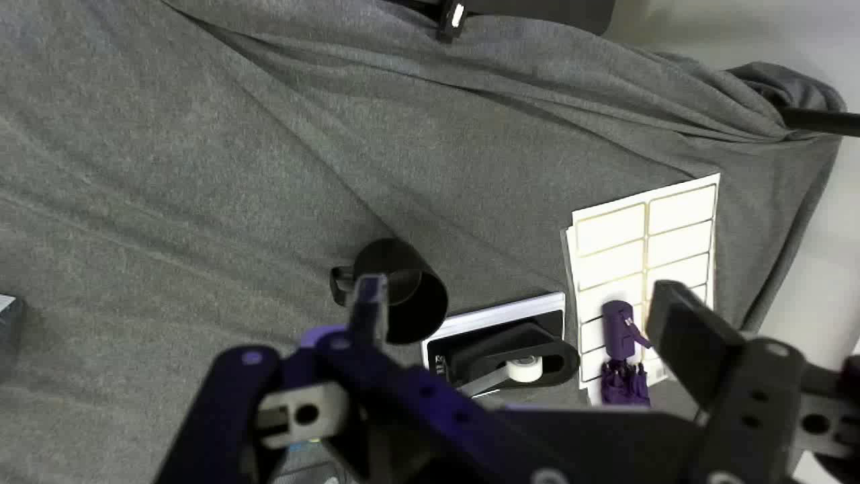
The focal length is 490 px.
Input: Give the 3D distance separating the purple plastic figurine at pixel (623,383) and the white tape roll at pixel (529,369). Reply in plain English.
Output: The estimated distance from the white tape roll at pixel (529,369) to the purple plastic figurine at pixel (623,383) is 19.1 cm.
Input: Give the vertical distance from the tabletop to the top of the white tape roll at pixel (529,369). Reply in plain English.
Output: Measured up from the tabletop, the highest point of the white tape roll at pixel (529,369) is at 7.8 cm.
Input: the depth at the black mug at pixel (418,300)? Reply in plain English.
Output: Relative to the camera, the black mug at pixel (418,300) sits at a depth of 51.5 cm.
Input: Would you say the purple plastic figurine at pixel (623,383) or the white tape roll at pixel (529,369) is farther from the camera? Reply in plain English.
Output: Of the purple plastic figurine at pixel (623,383) and the white tape roll at pixel (529,369), the one sitting further away is the purple plastic figurine.
